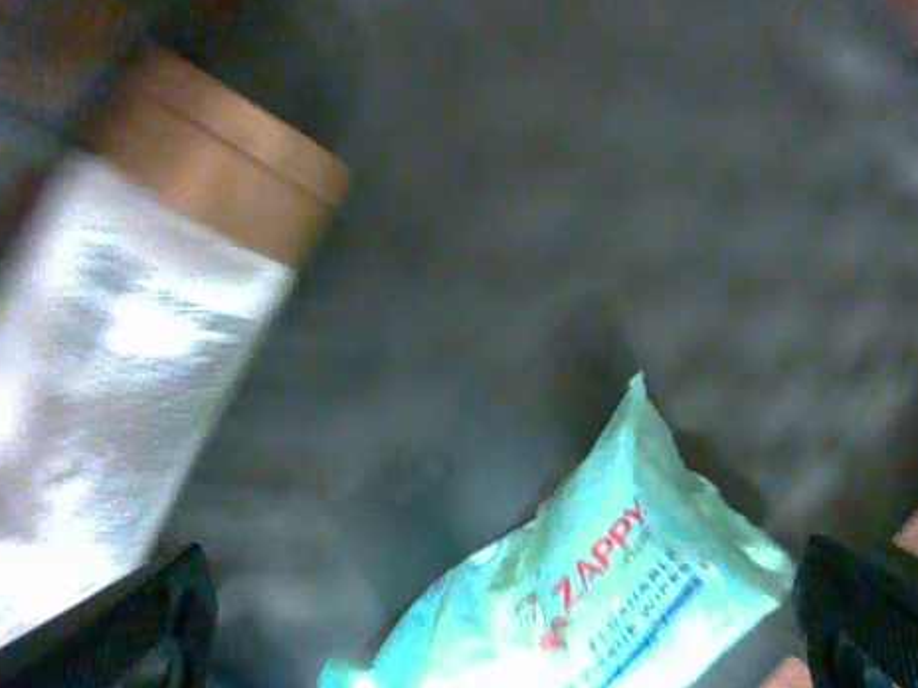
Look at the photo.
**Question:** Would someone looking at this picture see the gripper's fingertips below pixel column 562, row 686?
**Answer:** No.

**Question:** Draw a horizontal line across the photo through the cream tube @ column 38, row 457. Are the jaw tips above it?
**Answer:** No.

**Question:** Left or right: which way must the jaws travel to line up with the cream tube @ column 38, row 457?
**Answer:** Left.

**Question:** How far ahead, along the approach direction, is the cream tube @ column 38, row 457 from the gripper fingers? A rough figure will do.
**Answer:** About 4 cm.

